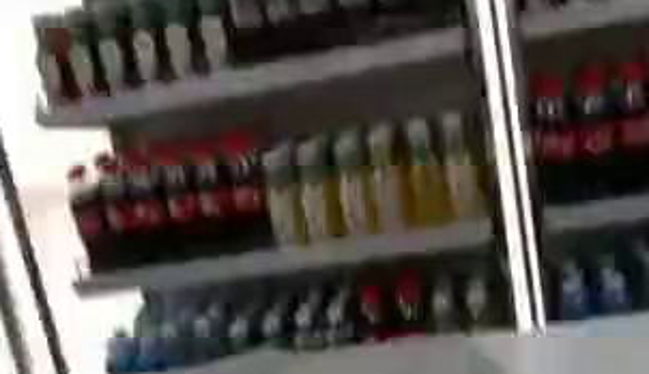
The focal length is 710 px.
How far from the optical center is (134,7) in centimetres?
133.5

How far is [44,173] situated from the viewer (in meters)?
2.232

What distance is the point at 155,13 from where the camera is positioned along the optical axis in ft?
4.355

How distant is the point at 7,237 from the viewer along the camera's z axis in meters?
2.308

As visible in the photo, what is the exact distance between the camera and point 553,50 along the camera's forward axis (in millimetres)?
1282

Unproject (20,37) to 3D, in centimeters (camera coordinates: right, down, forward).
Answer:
(-86.1, -41.7, 212.8)

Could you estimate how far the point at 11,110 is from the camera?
2.196m

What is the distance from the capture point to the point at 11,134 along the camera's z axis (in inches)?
87.37

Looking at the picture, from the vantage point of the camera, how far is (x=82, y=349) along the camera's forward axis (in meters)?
2.324

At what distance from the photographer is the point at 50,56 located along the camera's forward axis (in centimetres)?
134.6
